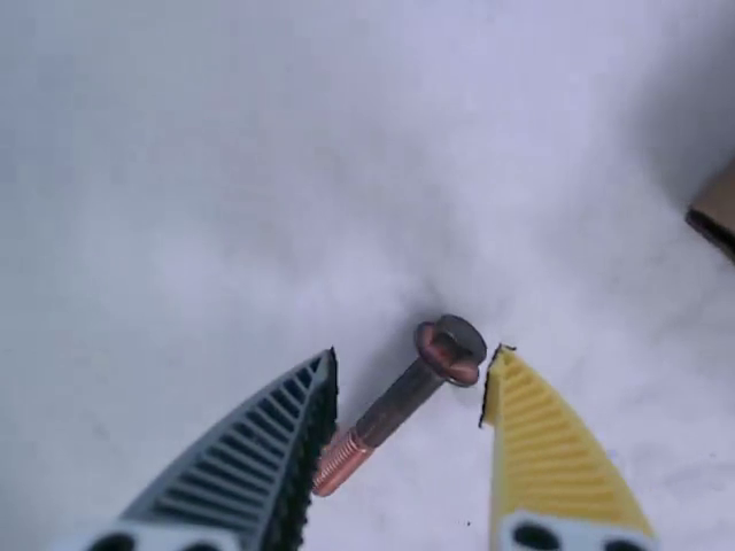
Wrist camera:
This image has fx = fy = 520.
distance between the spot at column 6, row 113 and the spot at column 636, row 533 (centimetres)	15.6
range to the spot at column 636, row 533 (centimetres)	7.3
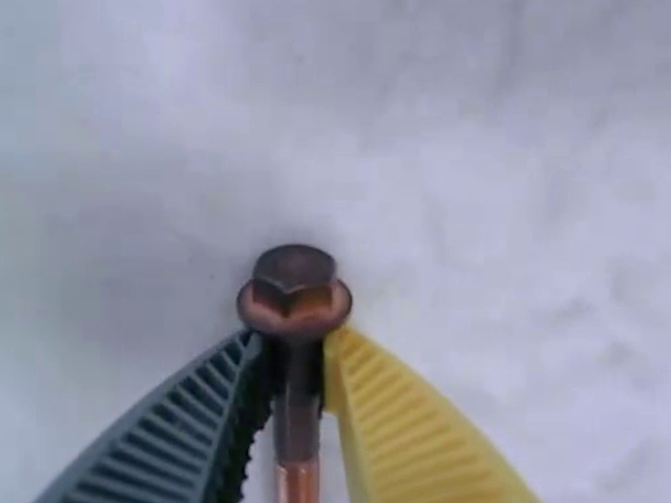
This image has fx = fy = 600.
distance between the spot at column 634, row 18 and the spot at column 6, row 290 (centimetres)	12.5
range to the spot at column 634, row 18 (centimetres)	10.0
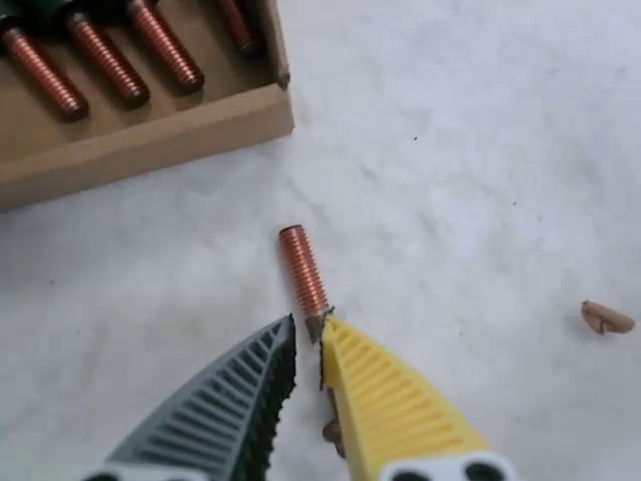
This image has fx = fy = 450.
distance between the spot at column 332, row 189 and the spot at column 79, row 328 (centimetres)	9.7
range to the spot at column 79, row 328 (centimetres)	15.1
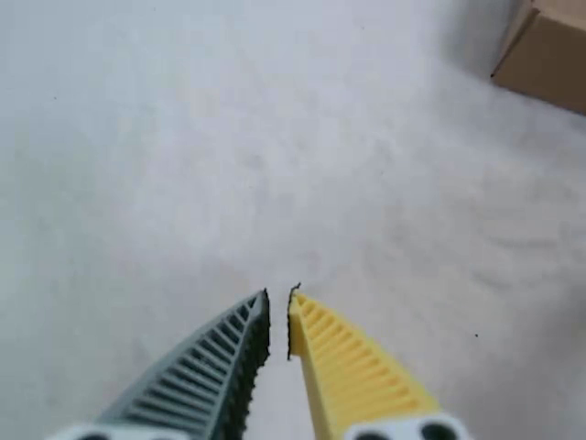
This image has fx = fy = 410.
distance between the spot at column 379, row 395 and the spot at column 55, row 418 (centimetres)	11.9
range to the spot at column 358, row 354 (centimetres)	10.1
